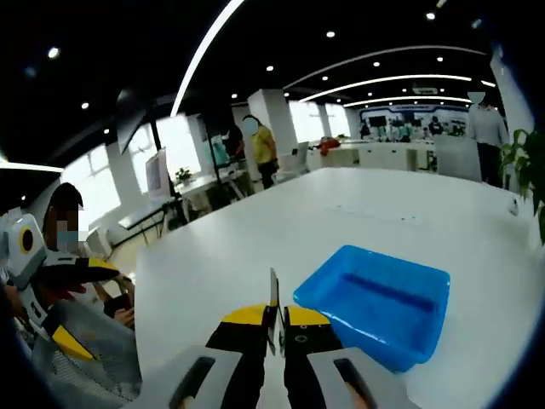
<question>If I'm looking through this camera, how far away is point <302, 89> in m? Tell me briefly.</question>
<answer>3.65 m, roughly.</answer>
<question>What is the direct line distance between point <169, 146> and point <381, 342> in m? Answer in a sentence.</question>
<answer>I'd say 4.78 m.</answer>
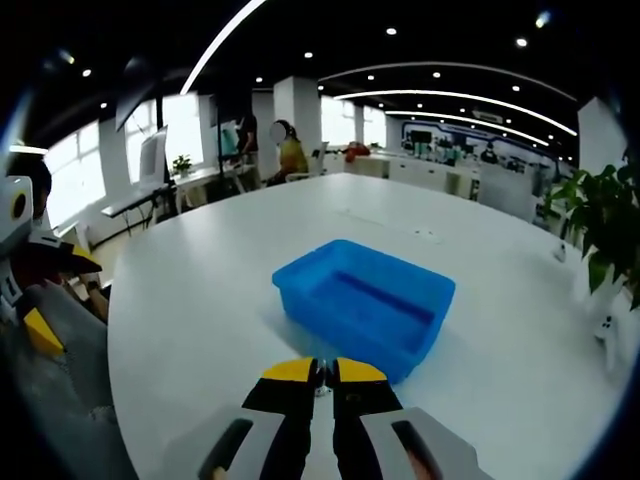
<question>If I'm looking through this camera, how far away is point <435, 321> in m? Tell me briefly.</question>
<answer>0.15 m, roughly.</answer>
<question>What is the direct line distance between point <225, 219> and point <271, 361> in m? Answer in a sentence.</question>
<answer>I'd say 0.47 m.</answer>
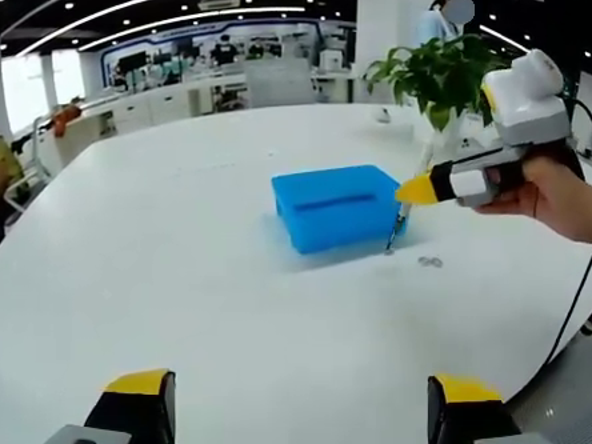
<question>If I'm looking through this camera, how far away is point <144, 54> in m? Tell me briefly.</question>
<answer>3.63 m, roughly.</answer>
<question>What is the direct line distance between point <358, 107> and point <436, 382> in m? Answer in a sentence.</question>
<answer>I'd say 1.13 m.</answer>
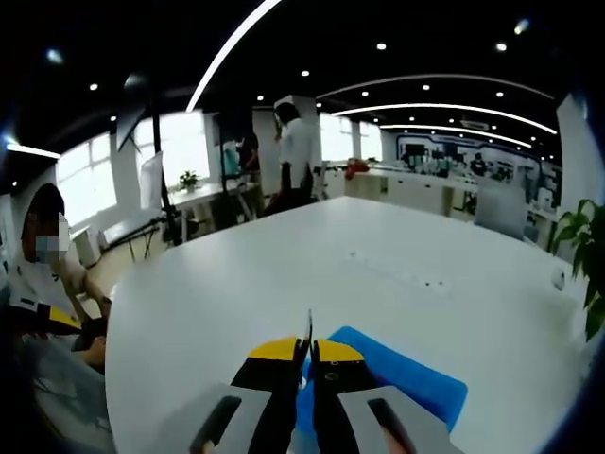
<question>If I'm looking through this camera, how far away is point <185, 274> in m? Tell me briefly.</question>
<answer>0.44 m, roughly.</answer>
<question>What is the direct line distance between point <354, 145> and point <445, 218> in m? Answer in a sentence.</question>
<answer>I'd say 4.94 m.</answer>
